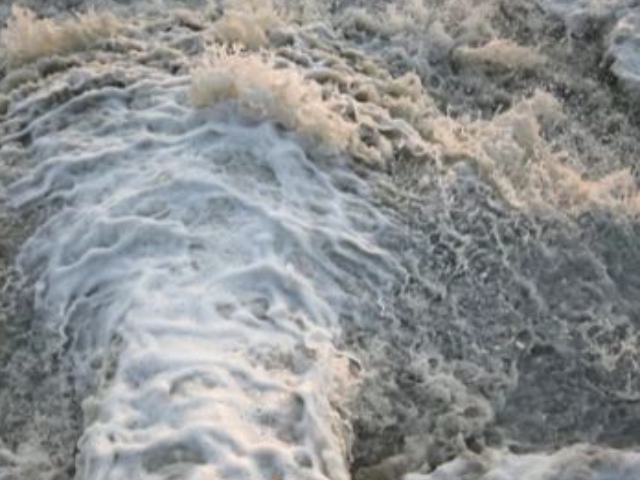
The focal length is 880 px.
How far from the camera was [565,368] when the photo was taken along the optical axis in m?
3.53

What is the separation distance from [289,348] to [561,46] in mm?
2691

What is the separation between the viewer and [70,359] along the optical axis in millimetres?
3407

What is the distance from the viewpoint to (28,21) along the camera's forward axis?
16.3 feet

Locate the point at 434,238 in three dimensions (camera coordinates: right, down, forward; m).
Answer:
(0.50, 0.00, 3.98)

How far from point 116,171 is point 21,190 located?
456 millimetres

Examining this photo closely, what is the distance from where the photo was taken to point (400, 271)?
12.5 ft

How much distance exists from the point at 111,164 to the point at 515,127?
1961 millimetres

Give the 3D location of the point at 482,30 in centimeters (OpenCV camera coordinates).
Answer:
(89, -115, 512)

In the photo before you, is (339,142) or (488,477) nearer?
(488,477)

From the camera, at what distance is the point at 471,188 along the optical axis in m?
4.17

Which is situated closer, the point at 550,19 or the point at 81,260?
the point at 81,260

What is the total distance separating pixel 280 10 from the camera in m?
5.19

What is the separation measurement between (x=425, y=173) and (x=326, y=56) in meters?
1.04

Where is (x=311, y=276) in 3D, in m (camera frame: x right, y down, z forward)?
(-0.04, 0.16, 3.70)

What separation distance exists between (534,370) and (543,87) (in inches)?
75.0

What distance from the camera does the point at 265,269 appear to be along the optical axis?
3647 millimetres

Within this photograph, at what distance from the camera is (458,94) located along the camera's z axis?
15.7 feet

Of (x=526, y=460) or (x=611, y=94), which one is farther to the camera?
(x=611, y=94)

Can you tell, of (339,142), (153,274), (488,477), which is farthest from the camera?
(339,142)

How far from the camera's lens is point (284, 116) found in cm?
434

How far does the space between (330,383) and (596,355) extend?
111cm

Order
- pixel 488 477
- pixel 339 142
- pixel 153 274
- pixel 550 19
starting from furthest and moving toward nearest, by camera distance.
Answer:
pixel 550 19, pixel 339 142, pixel 153 274, pixel 488 477
